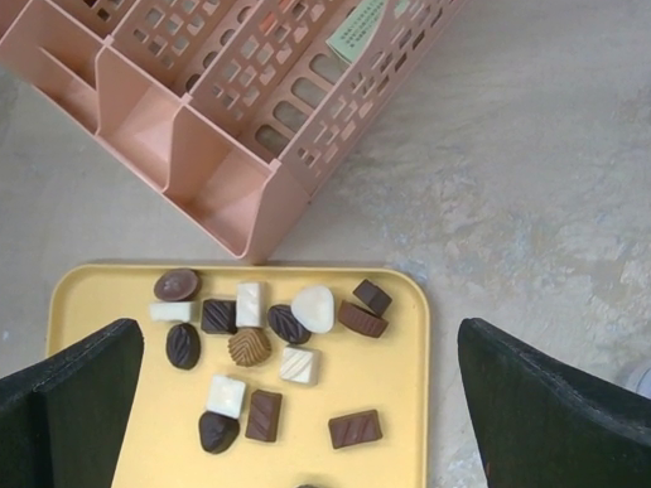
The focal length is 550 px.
> From the camera, how far is the spot at [191, 332]?
approximately 415 millimetres
> Depth estimate for the spot at [345, 46], please.
approximately 378 millimetres
> Judge whether the spot at [630, 312] lies more than 200 millimetres away from the camera.
yes
> camera to the spot at [375, 274] distance pls
approximately 396 millimetres
> Range to the spot at [496, 22]?
approximately 422 millimetres
> I need the actual distance from the spot at [630, 312] to the spot at [375, 274], not the on-screen one.
approximately 171 millimetres
> From where the camera is, is the spot at [506, 354] the more distant one compared to the spot at [559, 129]?
no
> Please give distance of the spot at [559, 129] from the spot at [506, 354].
approximately 327 millimetres
